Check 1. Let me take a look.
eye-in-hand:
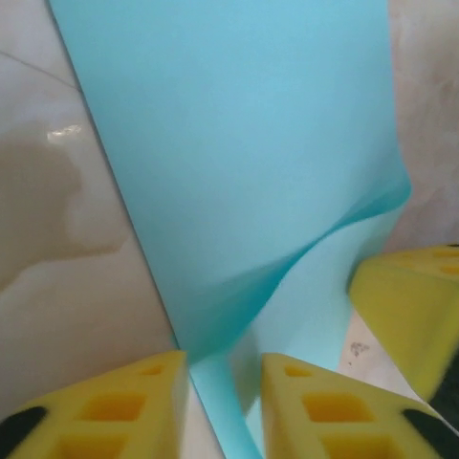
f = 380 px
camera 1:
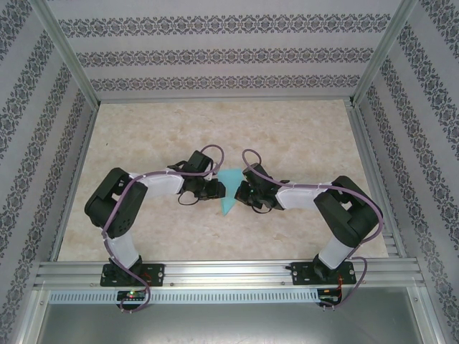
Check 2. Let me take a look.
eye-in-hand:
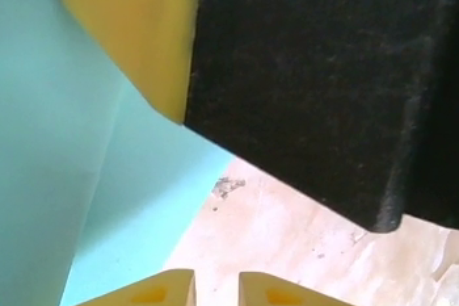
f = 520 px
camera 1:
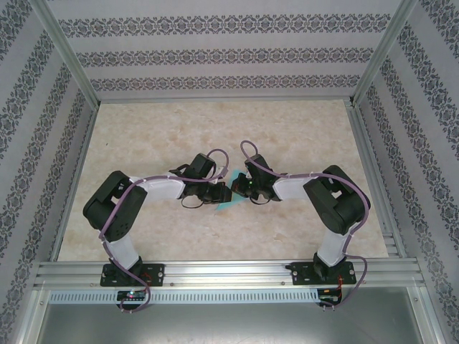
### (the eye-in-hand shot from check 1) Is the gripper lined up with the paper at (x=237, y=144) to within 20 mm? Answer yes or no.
no

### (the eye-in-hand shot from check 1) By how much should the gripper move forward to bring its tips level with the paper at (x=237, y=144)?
24 mm

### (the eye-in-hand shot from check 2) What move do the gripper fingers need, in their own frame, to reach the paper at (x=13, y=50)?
36 mm left, 41 mm up, 16 mm forward

